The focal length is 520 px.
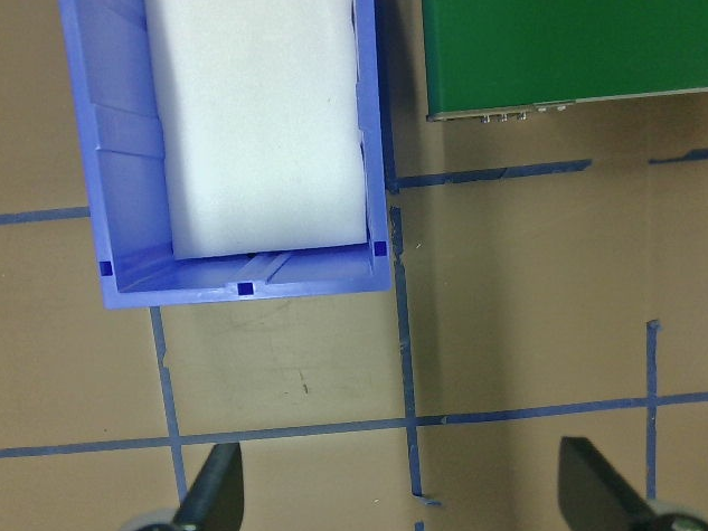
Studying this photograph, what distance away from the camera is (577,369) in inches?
19.20

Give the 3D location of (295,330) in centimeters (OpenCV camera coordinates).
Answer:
(-5.5, 6.2, 49.3)

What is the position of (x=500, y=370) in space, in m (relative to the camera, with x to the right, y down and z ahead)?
(0.139, 0.100, 0.491)

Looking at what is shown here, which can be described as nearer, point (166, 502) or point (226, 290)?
point (226, 290)

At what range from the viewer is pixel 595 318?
0.48 m

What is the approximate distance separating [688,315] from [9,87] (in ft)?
2.14

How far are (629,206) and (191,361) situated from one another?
1.414ft

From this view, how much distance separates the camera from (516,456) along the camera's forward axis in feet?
1.66

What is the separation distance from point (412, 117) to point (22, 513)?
56.0 centimetres

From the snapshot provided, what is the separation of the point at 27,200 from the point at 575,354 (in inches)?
20.94

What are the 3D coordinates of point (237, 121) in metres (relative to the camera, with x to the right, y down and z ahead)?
(-0.095, -0.118, 0.424)

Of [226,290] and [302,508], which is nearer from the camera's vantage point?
[226,290]

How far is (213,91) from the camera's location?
0.42 metres

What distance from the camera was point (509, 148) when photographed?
45.8 cm

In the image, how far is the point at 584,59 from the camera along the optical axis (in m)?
0.37

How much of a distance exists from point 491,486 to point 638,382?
17.3cm

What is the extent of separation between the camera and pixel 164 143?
1.416ft

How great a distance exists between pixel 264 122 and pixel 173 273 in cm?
14.2

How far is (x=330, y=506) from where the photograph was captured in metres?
0.52

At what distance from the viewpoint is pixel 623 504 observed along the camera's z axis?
0.11 metres
